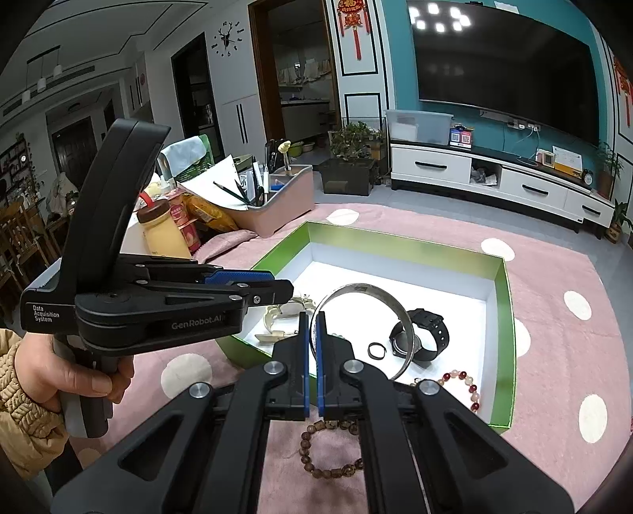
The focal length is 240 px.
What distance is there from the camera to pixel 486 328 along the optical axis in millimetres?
226

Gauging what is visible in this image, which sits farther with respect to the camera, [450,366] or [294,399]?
[450,366]

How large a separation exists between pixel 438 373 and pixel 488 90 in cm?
199.1

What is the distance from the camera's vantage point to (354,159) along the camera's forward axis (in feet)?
5.81

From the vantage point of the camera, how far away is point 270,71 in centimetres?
207.1

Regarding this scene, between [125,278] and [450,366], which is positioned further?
[450,366]

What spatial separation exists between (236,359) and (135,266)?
15.3 cm

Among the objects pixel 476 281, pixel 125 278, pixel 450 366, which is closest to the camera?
pixel 125 278

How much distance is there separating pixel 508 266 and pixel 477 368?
221 mm

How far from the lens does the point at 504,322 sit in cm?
17.4

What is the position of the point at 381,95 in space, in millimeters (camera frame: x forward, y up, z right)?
(1618, 1319, 554)

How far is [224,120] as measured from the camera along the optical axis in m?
2.56

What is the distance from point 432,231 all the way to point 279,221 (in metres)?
0.30

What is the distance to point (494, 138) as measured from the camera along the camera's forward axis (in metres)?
1.34

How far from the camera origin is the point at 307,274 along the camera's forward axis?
1.185ft

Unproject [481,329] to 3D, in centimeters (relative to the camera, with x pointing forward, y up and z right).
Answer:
(23.1, -8.7, 20.1)

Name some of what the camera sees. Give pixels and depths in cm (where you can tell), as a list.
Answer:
- silver bangle (367, 290)
- yellow bottle (164, 233): 34.8 cm
- brown wooden bead bracelet (328, 451)

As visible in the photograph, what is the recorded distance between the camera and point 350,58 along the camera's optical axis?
4.983 ft
